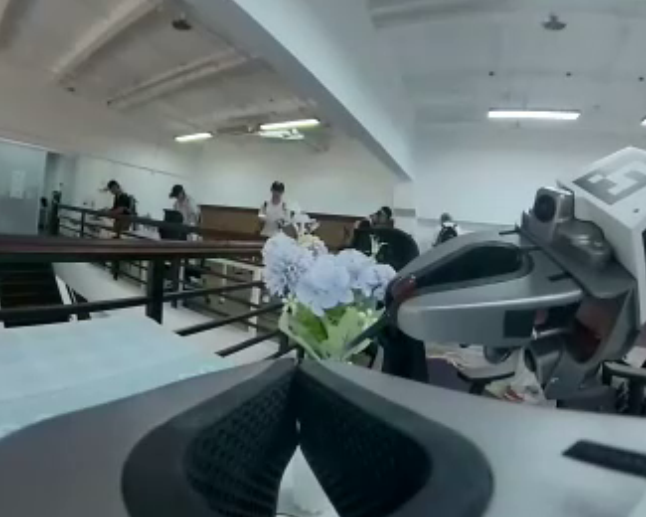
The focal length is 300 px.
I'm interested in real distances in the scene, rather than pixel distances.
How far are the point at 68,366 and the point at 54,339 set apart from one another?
159mm

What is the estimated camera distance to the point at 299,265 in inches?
12.57

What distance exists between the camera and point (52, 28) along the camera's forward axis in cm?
243.3

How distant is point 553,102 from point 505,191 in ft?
5.34

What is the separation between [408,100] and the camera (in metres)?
4.25

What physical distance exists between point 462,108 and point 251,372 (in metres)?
5.39

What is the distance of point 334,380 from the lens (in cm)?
10.0

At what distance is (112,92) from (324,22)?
4899 millimetres

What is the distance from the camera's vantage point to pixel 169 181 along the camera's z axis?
16.836ft

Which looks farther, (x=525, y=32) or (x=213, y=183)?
(x=213, y=183)

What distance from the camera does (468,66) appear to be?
3.28 metres

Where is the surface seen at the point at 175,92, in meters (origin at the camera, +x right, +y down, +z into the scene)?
(-2.559, -2.856, 4.343)

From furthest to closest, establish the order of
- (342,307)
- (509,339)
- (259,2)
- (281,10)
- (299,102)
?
(299,102), (281,10), (259,2), (342,307), (509,339)

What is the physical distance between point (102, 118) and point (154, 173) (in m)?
1.60

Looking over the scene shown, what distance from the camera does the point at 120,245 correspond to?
3.093 feet

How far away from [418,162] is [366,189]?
3.440 feet

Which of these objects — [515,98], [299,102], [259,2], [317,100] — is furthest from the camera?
[299,102]

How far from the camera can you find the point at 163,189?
508.8 centimetres

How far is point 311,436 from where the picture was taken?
0.11 metres

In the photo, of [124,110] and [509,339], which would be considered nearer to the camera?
[509,339]

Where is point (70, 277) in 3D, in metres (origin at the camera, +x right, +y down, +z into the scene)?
(-3.712, 0.403, 3.624)

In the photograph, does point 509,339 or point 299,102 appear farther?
point 299,102

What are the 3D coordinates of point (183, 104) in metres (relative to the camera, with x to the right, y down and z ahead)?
(-2.628, -2.879, 4.824)
